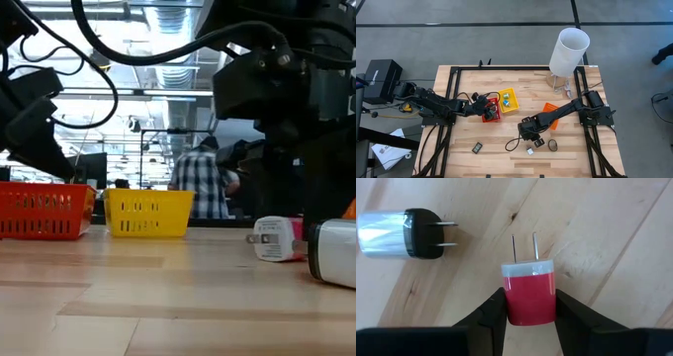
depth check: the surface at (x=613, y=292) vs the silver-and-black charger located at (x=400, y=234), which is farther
the surface at (x=613, y=292)
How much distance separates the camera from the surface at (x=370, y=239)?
8.9 cm
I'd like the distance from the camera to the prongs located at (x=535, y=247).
10.9 cm
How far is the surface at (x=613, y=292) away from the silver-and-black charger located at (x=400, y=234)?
13.7 cm
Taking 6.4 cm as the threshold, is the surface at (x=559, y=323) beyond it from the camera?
yes
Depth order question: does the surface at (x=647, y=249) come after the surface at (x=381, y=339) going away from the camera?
yes
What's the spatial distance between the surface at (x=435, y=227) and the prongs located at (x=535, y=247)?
6.6 cm
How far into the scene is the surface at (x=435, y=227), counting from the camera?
10.1 cm
